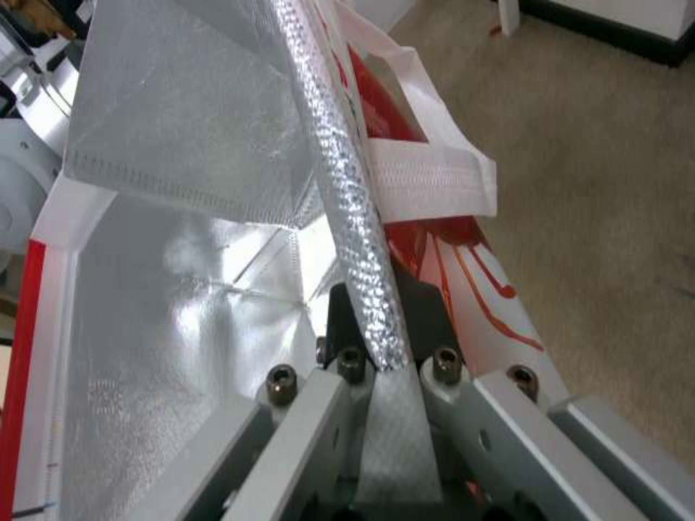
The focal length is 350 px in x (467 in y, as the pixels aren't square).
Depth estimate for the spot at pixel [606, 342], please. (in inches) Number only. 26.0
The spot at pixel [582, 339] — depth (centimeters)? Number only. 67.8
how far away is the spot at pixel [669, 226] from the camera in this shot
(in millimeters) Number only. 692
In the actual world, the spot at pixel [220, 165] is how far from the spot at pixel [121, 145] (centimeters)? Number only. 5.9
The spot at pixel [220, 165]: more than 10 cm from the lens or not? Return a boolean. True
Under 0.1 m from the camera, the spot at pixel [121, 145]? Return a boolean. False
